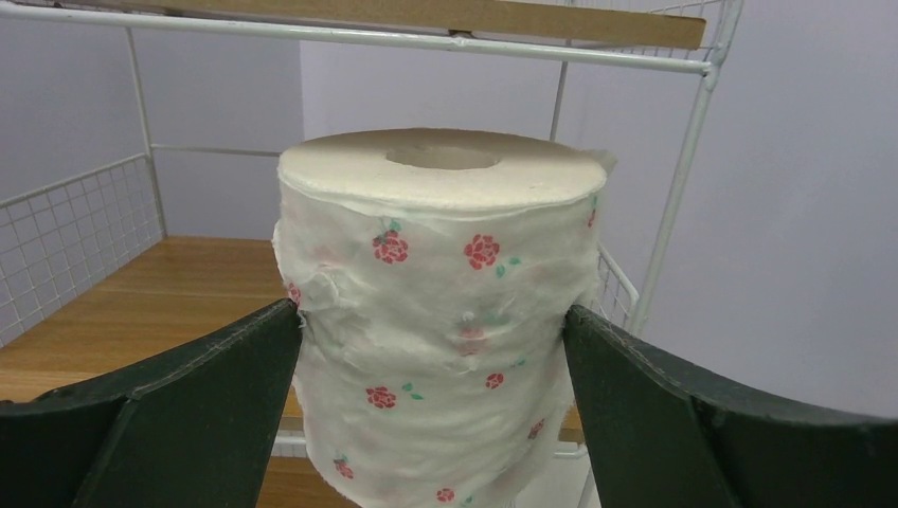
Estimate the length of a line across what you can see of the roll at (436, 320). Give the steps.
Real span ≈ 7.2 cm
Edges: (301, 311), (561, 329)
Span in the image = sqrt((561 - 301)^2 + (329 - 311)^2) = 261 px
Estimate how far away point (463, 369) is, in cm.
12.0
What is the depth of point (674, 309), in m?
0.50
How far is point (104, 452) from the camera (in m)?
0.06
